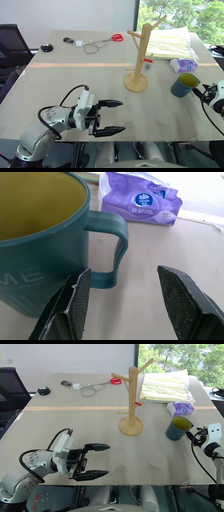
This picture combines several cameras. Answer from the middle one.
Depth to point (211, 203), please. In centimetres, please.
29.6 centimetres
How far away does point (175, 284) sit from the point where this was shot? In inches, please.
2.9 inches
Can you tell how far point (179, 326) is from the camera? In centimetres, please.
7.0 centimetres
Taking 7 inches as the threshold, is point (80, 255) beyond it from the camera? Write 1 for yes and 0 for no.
0
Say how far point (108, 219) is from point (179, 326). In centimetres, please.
7.4 centimetres
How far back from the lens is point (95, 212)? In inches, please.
3.5 inches
